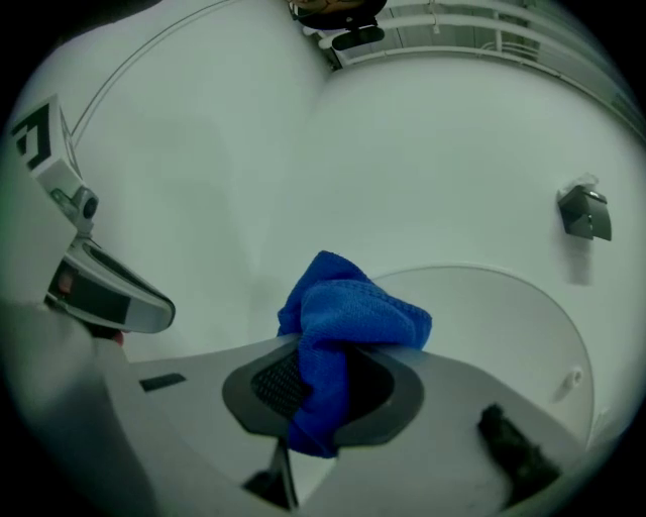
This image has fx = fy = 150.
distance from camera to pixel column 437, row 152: 0.35m
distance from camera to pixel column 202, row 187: 0.37m
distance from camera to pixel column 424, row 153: 0.37m
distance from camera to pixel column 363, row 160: 0.46m
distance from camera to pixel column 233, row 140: 0.42m
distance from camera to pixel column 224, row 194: 0.43m
